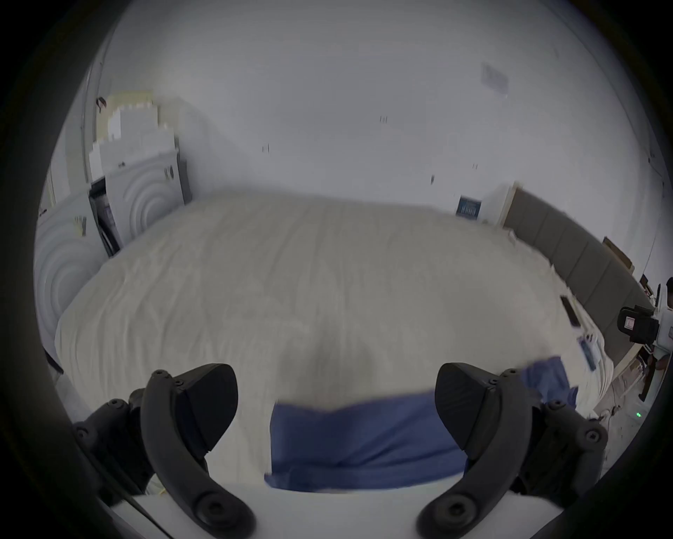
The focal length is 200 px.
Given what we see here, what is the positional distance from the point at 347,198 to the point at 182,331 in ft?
3.46

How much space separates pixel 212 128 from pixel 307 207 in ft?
2.84

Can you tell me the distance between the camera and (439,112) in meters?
0.78

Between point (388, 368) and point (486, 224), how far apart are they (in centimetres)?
118.8

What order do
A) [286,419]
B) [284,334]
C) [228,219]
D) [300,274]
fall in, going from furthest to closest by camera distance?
[228,219]
[300,274]
[284,334]
[286,419]

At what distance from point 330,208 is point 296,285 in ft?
1.78

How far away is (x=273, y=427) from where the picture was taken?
0.22 m

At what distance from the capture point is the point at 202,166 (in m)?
1.01

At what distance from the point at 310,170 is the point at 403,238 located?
698mm

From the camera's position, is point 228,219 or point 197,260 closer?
point 197,260

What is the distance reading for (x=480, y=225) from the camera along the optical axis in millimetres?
959

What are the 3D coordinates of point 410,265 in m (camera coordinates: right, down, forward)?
(0.215, -0.013, 0.559)

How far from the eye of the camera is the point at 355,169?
3.372ft

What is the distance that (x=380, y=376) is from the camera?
29.9cm

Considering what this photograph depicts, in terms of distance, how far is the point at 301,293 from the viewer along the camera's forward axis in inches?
17.20

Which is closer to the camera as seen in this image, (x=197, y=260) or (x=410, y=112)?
(x=197, y=260)

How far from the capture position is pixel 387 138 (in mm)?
907

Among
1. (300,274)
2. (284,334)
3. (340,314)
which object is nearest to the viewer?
(284,334)

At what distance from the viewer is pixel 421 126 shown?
2.760 feet

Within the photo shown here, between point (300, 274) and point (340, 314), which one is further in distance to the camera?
point (300, 274)

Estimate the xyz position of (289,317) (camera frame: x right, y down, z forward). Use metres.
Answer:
(-0.095, 0.095, 0.383)

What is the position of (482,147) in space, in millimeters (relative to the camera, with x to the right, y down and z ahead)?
(886, -747, 846)

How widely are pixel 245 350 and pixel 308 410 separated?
0.501 feet
